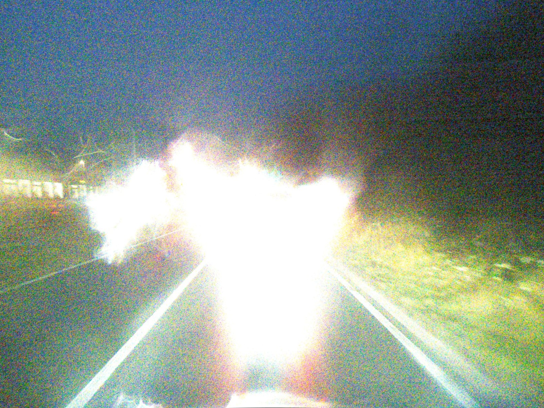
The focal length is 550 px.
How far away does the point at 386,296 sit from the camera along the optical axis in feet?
27.7

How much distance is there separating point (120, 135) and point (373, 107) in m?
17.6

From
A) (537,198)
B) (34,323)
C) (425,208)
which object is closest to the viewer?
(34,323)

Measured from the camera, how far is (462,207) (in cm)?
1647

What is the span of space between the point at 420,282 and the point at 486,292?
8.61 ft

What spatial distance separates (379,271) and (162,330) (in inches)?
201

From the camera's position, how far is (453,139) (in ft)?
61.5

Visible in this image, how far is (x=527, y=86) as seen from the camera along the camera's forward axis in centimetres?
2268

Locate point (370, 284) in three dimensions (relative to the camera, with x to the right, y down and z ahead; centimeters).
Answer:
(172, 134, 959)

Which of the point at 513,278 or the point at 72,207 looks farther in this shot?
the point at 72,207

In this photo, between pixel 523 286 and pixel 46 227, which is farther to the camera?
pixel 46 227

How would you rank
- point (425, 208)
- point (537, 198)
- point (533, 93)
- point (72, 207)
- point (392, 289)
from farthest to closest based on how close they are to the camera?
point (72, 207), point (533, 93), point (425, 208), point (537, 198), point (392, 289)

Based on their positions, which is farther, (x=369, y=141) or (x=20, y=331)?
(x=369, y=141)

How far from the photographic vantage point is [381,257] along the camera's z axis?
41.9ft

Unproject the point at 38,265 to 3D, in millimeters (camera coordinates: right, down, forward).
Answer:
(-5094, 1282, 12003)

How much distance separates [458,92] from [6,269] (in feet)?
60.2

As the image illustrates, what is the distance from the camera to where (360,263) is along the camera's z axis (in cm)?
1155

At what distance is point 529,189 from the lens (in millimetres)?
13811

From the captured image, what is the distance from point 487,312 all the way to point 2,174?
103 feet

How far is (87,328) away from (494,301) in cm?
498

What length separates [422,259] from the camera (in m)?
11.3

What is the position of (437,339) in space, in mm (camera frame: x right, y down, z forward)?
(1769, 1375, 5877)

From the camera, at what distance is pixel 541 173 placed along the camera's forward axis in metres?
14.2
